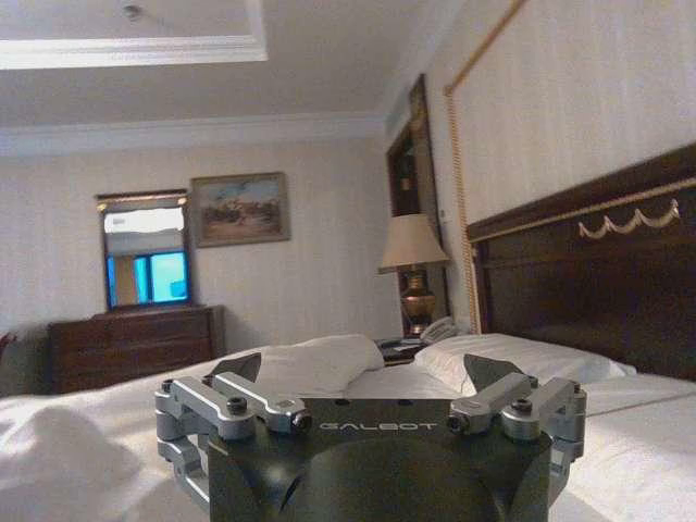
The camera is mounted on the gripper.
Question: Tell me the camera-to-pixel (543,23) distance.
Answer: About 1.48m.

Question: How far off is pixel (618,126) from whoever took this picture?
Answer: Approximately 1.19m.

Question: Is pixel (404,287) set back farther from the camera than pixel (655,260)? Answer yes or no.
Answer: yes

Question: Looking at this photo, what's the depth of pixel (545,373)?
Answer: About 1.17m.

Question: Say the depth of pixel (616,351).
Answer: Depth: 1.22m.

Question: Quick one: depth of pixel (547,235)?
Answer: 1.49m or so.

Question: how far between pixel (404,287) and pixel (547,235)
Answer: Somewhere around 2.15m.

